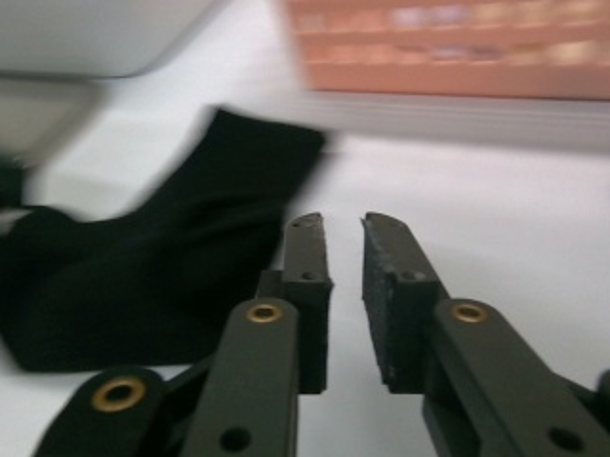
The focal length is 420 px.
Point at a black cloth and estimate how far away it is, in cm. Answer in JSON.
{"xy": [101, 294], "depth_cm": 14.3}
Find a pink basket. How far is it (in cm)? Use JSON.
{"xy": [601, 50], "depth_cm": 14.8}
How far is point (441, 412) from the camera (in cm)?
6.8
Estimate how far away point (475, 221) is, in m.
0.14
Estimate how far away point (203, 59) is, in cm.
27.1
